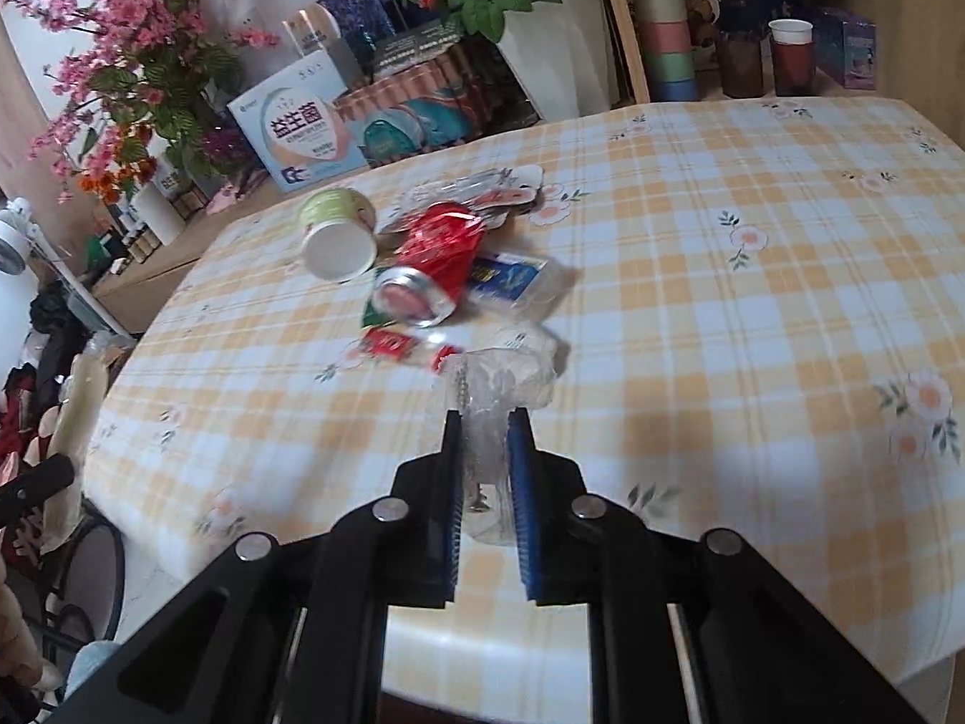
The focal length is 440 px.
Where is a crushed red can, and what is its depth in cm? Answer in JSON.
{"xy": [422, 288], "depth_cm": 29.5}
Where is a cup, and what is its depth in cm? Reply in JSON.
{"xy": [334, 220], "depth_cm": 38.0}
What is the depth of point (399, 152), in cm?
63.7
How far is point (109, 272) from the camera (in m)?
1.307
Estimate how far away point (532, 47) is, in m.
0.487
